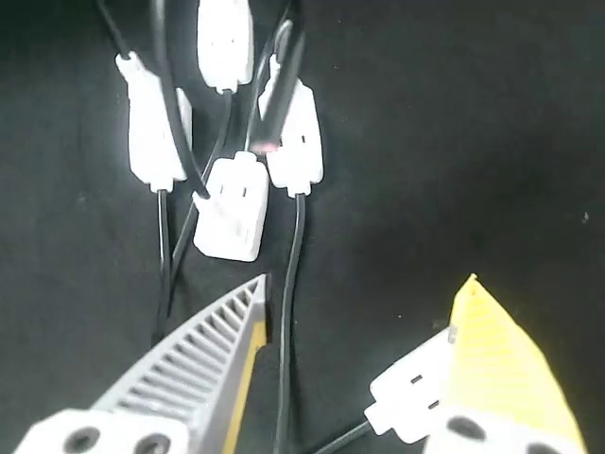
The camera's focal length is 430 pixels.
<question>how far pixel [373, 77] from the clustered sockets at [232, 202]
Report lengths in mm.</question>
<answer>approx. 114 mm</answer>
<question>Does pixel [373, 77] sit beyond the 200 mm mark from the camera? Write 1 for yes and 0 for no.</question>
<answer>1</answer>
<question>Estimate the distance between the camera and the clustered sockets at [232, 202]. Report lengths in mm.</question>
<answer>approx. 211 mm</answer>
